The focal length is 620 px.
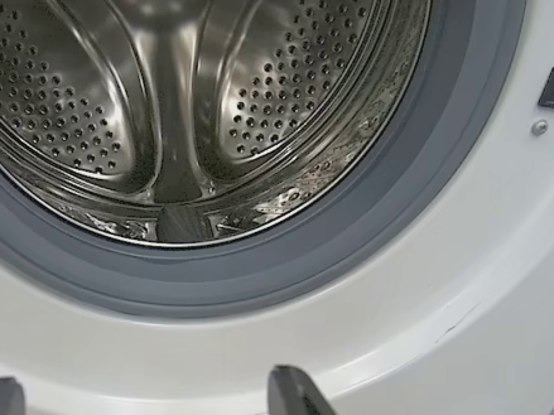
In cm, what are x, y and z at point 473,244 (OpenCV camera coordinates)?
(11.6, 2.3, 39.5)

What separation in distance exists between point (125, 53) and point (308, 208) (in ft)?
1.033

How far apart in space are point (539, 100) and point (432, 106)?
0.179ft

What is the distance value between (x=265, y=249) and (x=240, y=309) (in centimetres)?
4.1

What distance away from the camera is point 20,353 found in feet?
1.175

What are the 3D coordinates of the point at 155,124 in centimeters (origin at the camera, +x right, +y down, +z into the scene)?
(-12.7, -8.7, 64.4)

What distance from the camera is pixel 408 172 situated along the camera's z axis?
0.366 m

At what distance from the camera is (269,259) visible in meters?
0.379

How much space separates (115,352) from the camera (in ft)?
1.233

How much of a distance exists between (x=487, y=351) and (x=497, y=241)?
0.075m

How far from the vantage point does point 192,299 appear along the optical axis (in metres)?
0.372

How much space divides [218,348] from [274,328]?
0.038 m

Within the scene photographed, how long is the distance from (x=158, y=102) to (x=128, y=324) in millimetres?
319

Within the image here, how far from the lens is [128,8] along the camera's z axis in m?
0.600

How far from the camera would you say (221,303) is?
37.7 centimetres

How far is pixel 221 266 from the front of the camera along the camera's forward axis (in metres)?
0.379

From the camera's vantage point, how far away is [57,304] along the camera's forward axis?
0.352 metres

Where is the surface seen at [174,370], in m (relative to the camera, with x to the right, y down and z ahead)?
(-0.066, 0.107, 0.392)
